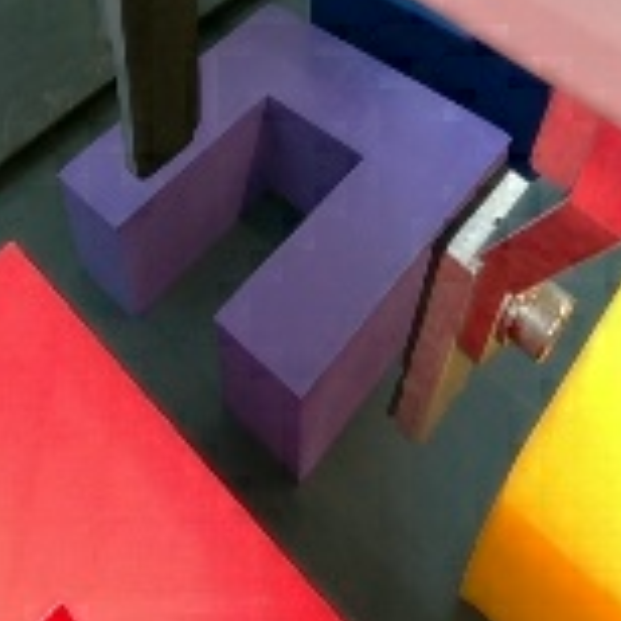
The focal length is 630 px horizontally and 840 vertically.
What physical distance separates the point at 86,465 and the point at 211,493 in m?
0.02

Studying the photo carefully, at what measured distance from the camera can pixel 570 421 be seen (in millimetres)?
140

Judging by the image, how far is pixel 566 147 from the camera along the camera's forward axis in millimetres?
96

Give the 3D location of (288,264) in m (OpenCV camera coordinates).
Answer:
(-0.006, -0.009, 0.172)

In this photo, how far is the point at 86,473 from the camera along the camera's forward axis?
109 millimetres

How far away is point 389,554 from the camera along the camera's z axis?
162 mm

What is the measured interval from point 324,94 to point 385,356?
70 millimetres

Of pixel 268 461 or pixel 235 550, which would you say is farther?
pixel 268 461

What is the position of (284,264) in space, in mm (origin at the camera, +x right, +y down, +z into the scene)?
(-7, -9, 172)

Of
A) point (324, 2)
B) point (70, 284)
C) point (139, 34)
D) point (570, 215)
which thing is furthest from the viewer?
point (324, 2)

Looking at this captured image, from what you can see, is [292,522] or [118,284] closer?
[292,522]

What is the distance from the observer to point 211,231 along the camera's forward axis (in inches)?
8.53

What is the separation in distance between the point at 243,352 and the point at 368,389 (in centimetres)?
4.5

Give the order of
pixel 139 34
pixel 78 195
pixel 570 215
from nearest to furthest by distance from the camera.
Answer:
1. pixel 570 215
2. pixel 139 34
3. pixel 78 195

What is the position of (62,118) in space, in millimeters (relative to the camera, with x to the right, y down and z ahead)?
(-98, -57, 245)

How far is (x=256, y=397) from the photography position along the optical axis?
0.17 m

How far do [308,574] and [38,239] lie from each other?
0.439 feet

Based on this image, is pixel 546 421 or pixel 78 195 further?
pixel 78 195

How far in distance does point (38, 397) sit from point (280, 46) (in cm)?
14.3

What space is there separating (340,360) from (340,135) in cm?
6.5

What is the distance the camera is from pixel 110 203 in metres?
0.18

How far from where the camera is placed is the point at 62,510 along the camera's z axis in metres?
0.10

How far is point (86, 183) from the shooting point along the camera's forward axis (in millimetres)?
189
